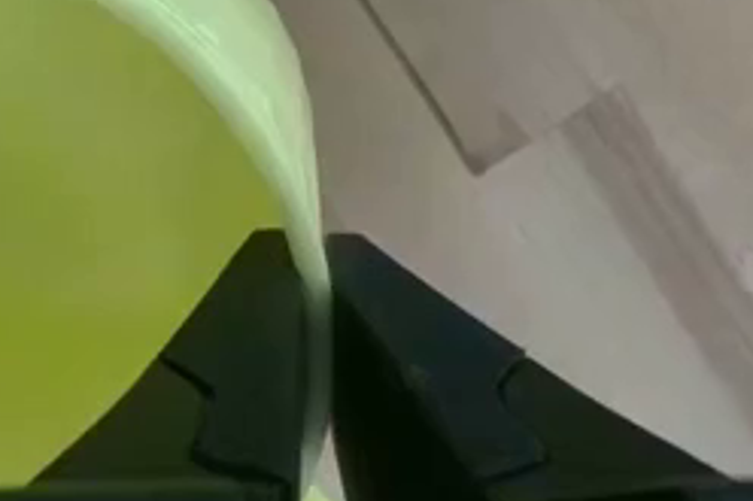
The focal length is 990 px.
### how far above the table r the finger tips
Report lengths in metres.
0.145

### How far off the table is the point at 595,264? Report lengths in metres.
0.000

